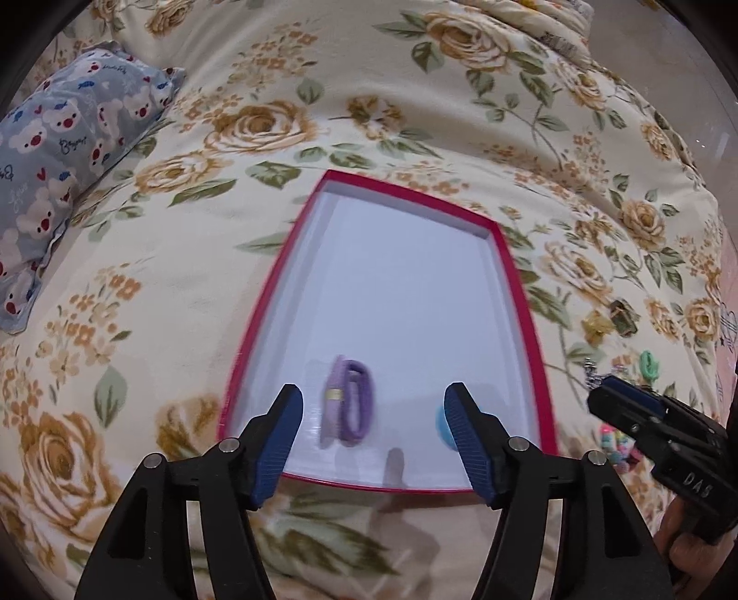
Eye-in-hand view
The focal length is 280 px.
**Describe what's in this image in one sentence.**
A white tray with a red rim holds a purple hair-tie-like loop and a partly hidden blue item, with black gripper fingers in front, a hand holding a second black gripper marked DAS at right, and small colorful items beside the tray.

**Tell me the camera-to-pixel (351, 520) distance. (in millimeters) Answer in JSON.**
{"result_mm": 138}

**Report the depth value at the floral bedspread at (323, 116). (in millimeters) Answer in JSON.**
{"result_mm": 378}

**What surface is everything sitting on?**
It's all on cream fabric with a floral print, which looks like a bedspread.

